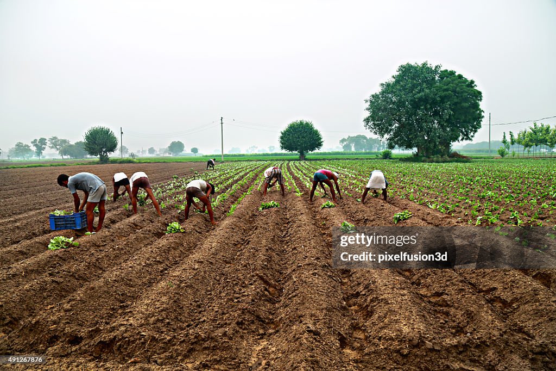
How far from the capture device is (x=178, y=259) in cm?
718

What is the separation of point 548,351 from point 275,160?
71.3m

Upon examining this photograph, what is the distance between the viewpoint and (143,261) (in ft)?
21.9

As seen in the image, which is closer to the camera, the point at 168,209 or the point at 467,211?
the point at 467,211

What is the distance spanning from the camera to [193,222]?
32.6 ft

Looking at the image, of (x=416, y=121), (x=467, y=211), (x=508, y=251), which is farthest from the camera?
(x=416, y=121)

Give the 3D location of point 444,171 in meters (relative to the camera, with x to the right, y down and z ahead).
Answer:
(13.44, -1.16, 25.14)

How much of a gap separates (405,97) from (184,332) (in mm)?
46144

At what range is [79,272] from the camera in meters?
6.13

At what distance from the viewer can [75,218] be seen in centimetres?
866

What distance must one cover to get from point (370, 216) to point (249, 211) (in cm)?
441

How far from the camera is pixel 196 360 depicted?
384cm

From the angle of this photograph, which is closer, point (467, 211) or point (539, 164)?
point (467, 211)

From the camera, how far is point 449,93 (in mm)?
41844

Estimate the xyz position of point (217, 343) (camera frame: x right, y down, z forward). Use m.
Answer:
(-0.80, 2.08, 4.11)

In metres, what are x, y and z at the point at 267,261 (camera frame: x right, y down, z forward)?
(-0.23, 1.67, 6.89)

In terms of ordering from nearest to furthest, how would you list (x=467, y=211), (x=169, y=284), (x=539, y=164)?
(x=169, y=284) < (x=467, y=211) < (x=539, y=164)

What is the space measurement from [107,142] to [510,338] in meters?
71.4

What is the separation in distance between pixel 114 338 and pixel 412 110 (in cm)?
4670

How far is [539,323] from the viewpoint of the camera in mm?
4316

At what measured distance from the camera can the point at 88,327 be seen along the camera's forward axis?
4527mm

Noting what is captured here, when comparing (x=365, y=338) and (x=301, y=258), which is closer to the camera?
(x=365, y=338)

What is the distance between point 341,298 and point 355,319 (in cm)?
56
